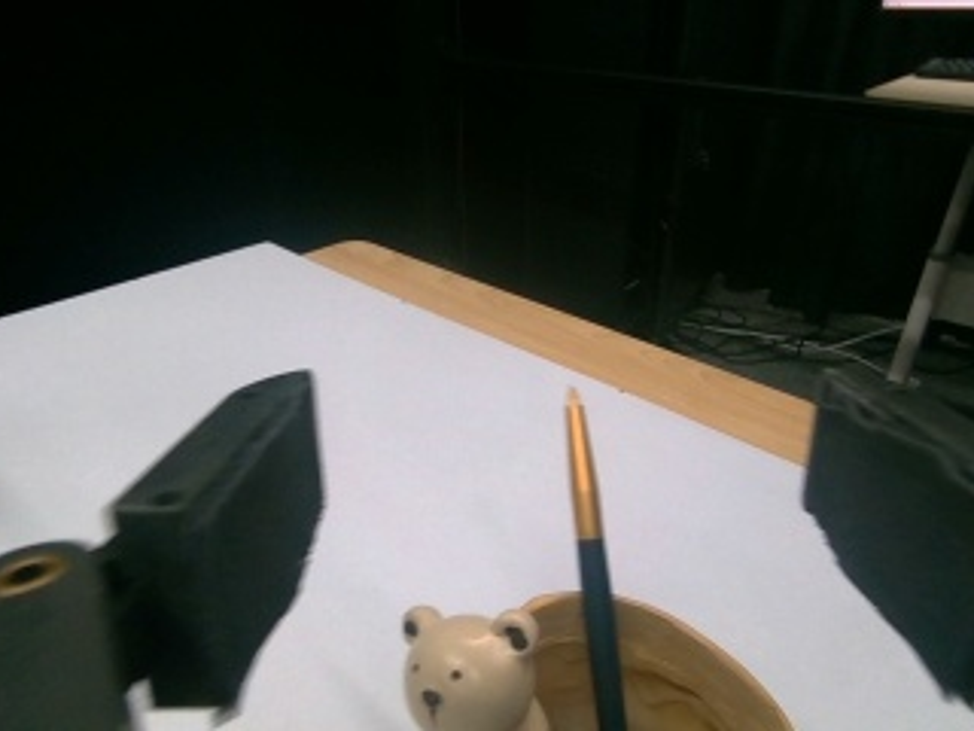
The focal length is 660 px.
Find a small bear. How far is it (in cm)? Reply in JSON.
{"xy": [470, 677], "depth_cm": 12.8}
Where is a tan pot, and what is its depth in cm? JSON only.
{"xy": [692, 692], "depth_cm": 16.9}
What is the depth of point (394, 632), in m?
0.255
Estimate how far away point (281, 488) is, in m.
0.079
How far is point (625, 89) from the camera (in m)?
1.094
